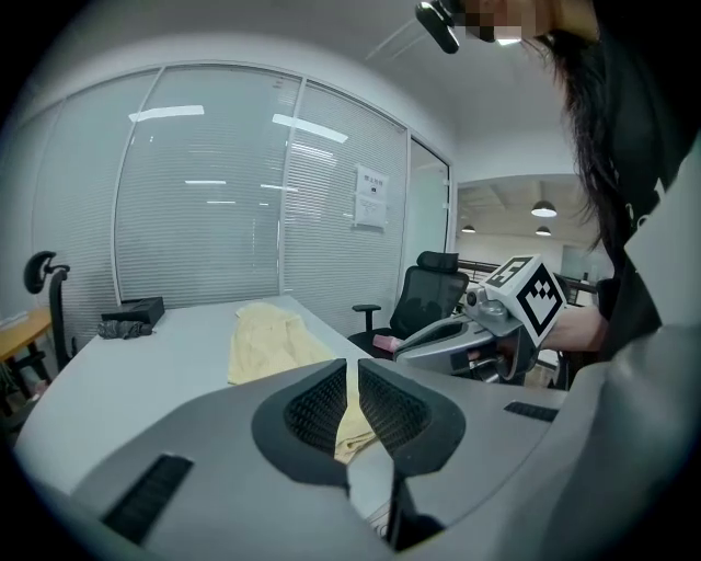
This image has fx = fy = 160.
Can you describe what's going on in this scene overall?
This is an office-like room with glass partitions, seen from a gripper held over a white table with a pale yellow cloth on it. A person with long dark hair stands at the right beside another gripper device, and a black office chair sits behind the table.
How far into the scene is the point at (269, 340), counting from the camera? Use cm.
46.4 cm.
Report the point-to-point distance between pixel (417, 359) and the point at (269, 340). Use cm.
46.0 cm.
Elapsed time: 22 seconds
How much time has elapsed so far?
22 seconds have elapsed.
Can you tell me whether pixel (267, 330) or pixel (483, 195) is closer to the camera?
Pixel (267, 330).
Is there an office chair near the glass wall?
Yes, there is.
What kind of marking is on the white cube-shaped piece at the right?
It has black-and-white square marker patterns, similar to a blocky code.
